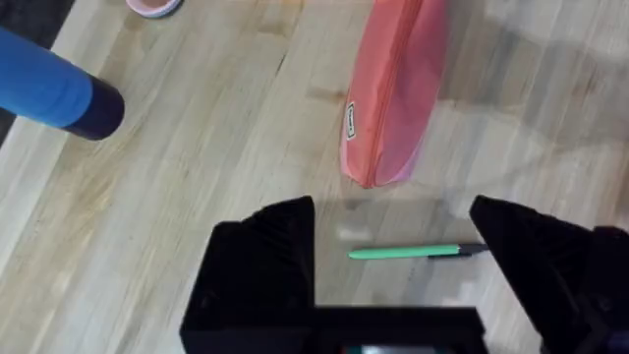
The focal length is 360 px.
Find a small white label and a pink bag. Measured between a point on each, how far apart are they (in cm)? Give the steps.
Small white label: at (350, 107), depth ≈ 37.4 cm
Pink bag: at (400, 60), depth ≈ 33.3 cm
Offset in the image plane ≈ 5.5 cm
Depth offset = 37.4 - 33.3 = 4.1 cm
Total distance = √(offset in the image plane² + depth offset²) = √(5.5² + 4.1²) = 6.9 cm
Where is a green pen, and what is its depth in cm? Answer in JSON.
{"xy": [462, 250], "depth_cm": 37.3}
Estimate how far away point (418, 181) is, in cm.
39.7
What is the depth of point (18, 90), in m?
0.34
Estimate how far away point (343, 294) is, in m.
0.39
